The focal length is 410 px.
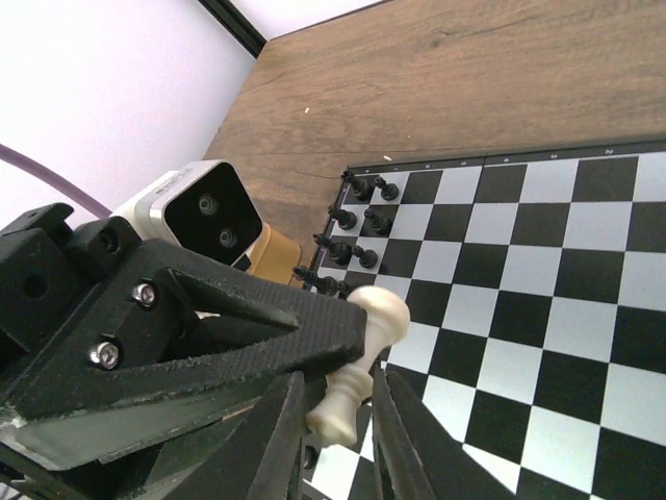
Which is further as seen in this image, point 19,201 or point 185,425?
point 19,201

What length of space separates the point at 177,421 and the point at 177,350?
0.155 feet

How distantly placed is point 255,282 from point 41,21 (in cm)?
65.3

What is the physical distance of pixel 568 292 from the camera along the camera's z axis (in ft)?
0.763

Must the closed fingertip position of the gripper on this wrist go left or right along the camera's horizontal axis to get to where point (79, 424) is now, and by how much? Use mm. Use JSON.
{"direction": "left", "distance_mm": 57}

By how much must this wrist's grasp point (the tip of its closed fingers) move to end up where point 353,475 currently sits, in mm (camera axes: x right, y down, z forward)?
(13, 114, 171)

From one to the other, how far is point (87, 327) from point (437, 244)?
0.244 meters

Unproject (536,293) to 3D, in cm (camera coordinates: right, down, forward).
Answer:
(12.4, 2.6, 24.3)

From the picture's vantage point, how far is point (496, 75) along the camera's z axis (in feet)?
1.172

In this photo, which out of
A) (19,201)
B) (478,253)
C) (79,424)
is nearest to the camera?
(79,424)

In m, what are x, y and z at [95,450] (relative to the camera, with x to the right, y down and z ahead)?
(-0.055, 0.047, 0.093)

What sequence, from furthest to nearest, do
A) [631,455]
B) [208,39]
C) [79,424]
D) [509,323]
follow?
[208,39] → [509,323] → [631,455] → [79,424]

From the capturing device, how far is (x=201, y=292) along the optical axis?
0.123m

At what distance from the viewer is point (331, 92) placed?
511 millimetres

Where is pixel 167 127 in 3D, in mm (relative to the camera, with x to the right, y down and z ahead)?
(-278, -207, 684)

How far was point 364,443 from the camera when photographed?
0.270 meters

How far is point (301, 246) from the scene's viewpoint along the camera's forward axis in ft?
1.377

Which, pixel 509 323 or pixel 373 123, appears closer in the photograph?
pixel 509 323

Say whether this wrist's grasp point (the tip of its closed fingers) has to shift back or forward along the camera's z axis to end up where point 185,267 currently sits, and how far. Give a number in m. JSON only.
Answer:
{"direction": "forward", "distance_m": 0.027}

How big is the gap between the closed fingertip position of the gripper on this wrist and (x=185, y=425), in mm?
37

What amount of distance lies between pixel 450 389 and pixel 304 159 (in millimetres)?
319

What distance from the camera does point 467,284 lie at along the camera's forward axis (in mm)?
273

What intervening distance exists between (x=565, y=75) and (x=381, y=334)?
314 millimetres

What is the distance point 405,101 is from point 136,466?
1.298 feet

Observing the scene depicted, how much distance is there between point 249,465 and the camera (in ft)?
0.182

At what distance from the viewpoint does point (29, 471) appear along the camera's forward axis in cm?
9.7
